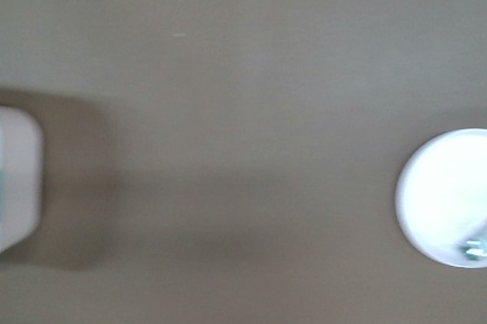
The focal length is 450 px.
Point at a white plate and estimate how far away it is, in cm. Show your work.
Position in the image: (470, 176)
Edge pixels: (473, 129), (473, 267)
Apparent size = 267 - 129 = 138 px
Real size ≈ 18.1 cm
Depth = focal length × real size / apparent size = 450 × 18.1 / 138 = 59.0 cm
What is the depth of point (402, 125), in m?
0.60
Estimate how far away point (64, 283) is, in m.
0.68
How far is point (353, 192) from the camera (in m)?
0.62
